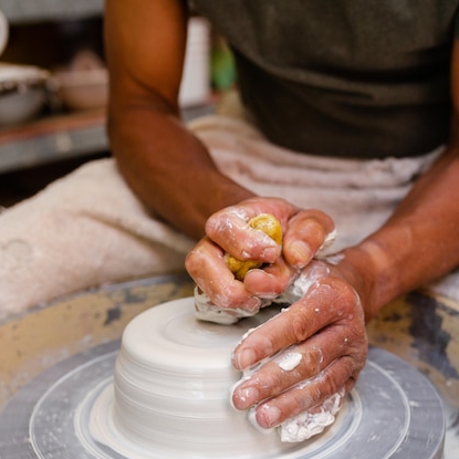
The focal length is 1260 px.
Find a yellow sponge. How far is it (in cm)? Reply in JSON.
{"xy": [264, 228], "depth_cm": 96.9}
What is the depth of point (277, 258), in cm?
97.1
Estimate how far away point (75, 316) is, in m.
1.193
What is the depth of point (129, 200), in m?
1.305
